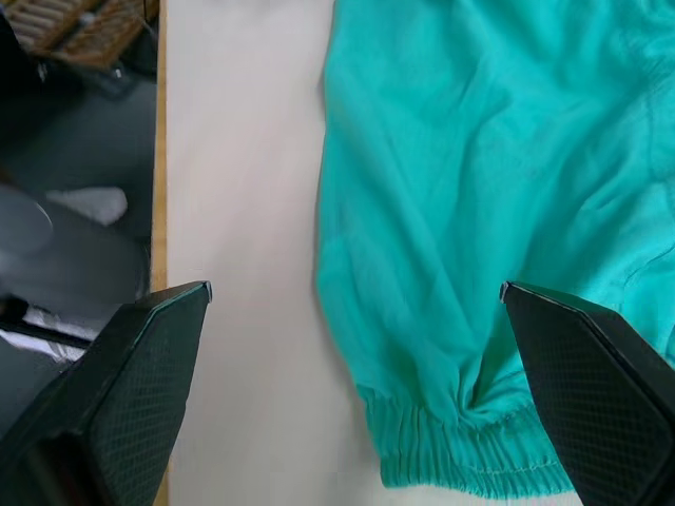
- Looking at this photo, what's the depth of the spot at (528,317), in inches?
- Maybe 3.6 in.
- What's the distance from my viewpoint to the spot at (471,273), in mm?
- The camera is 163 mm from the spot at (471,273).
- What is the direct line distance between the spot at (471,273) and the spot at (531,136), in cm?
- Looks like 8.1 cm.
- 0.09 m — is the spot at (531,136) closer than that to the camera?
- no
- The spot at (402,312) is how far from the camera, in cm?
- 15.7 cm or so.
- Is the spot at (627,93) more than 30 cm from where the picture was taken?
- no
